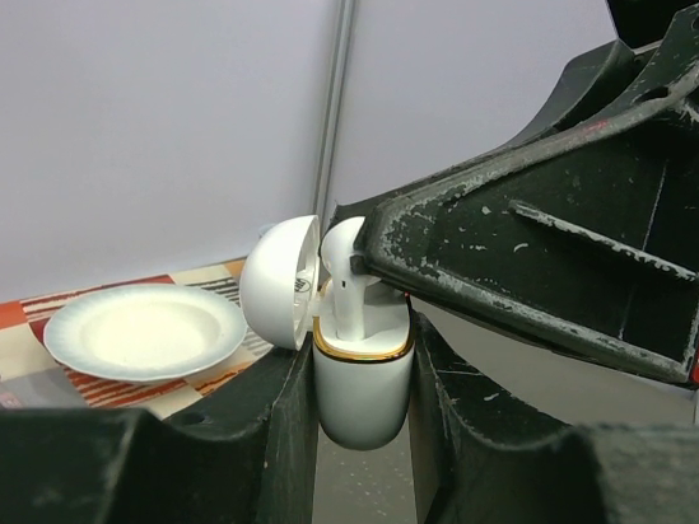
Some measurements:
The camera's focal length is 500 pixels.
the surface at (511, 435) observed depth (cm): 6.6
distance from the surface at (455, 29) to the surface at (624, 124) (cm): 78.7
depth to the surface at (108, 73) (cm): 63.3
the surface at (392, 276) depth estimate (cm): 9.7
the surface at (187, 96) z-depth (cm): 73.3
